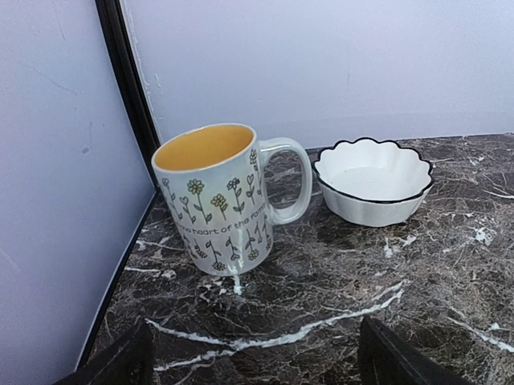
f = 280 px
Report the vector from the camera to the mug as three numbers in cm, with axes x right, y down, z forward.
(-2.7, -1.7, 18.3)
